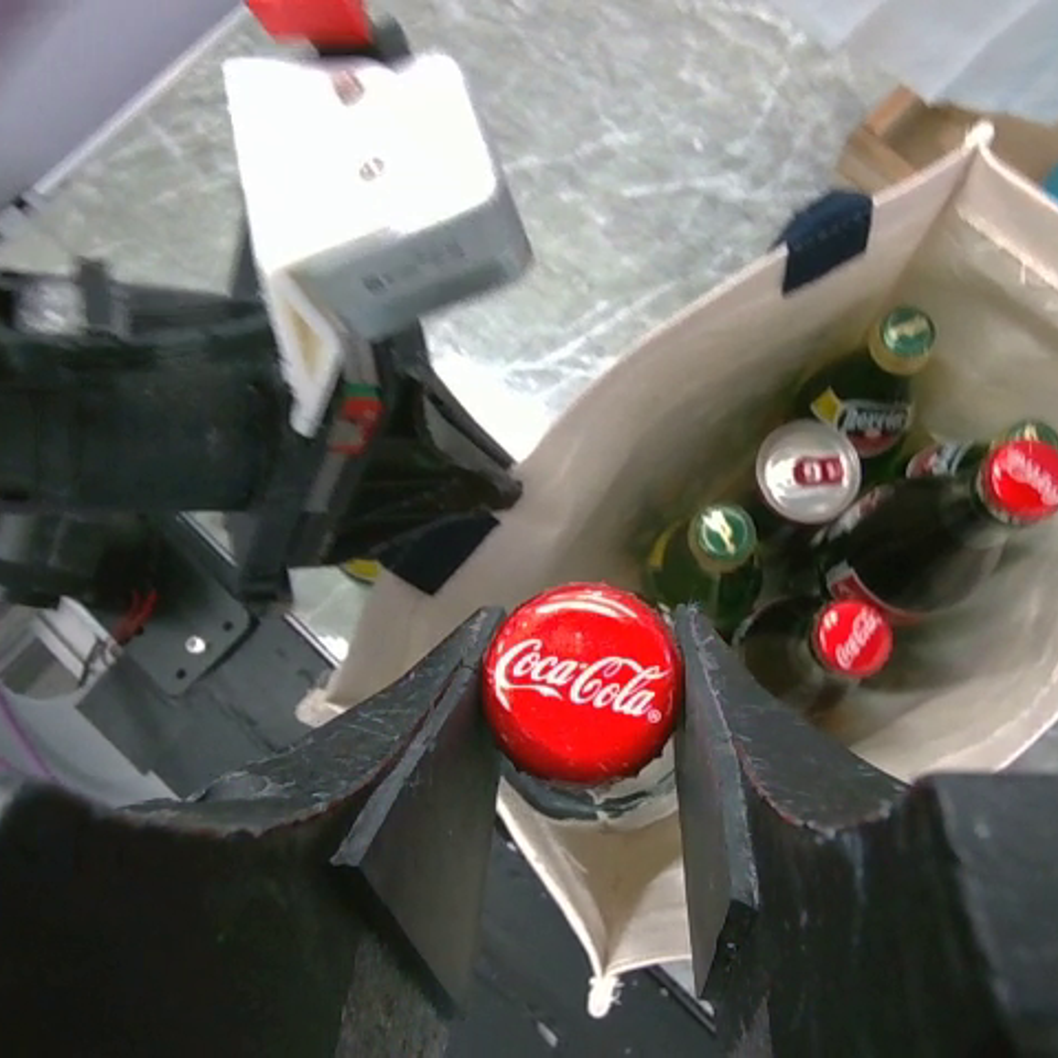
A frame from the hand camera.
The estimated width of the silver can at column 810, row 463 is 0.052 m.
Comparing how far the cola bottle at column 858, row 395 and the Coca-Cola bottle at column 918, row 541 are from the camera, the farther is the cola bottle.
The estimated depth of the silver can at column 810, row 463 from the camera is 0.432 m.
